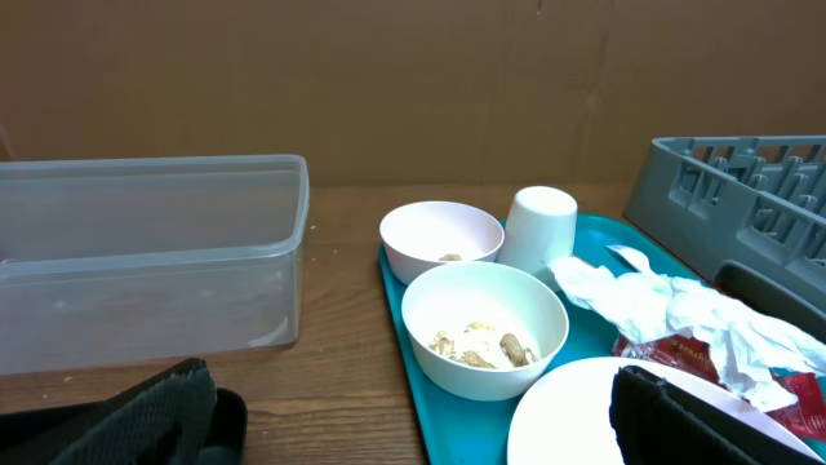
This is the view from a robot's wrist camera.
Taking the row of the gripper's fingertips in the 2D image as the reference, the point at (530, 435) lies below it.
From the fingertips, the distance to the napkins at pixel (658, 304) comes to 11.5 in.
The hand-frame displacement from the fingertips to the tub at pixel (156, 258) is 6.4 in to the left, 2.3 in down and 6.3 in forward.
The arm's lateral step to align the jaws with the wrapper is 7.0 in to the right.
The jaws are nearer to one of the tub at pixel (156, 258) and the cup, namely the tub.
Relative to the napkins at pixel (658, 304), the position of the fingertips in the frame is lower.
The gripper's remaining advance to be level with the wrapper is 6.5 in.
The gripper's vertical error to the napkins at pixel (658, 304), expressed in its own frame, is 4.6 in down.
